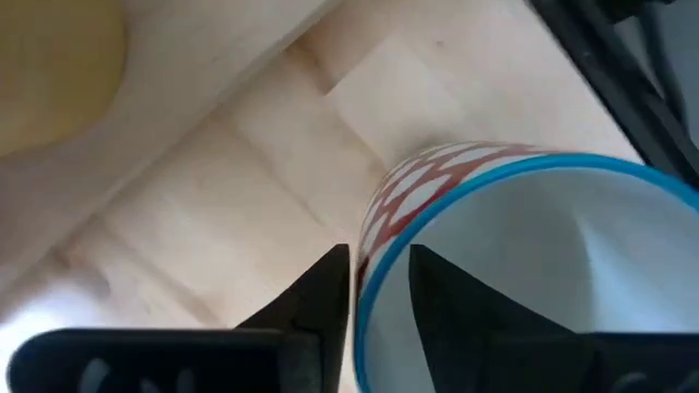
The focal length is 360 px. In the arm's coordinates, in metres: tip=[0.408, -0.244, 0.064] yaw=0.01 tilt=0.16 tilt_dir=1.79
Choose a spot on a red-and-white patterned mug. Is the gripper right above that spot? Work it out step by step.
Red-and-white patterned mug: pixel (498, 209)
Spot straight below the gripper: (377, 212)
Error right in the picture ≈ 0.051 m
Error up in the picture ≈ 0.007 m
Picture right, in the arm's axes = (cos(yaw), sin(yaw)) = (cos(0.01), sin(0.01)) = (1.000, 0.010)
Picture up, in the arm's axes = (-sin(yaw), cos(yaw)) = (-0.010, 1.000)
Move = error right × picture right + error up × picture up = 0.051 × (1.000, 0.010) + 0.007 × (-0.010, 1.000) = (0.051, 0.008) m
New position = tip + move = (0.408, -0.244) + (0.051, 0.008) = (0.459, -0.236) m
Distance to move = √(0.051² + 0.008²) = 0.052 m
Lined up (within 0.02 m)? 0.052 ≥ 0.02, so no
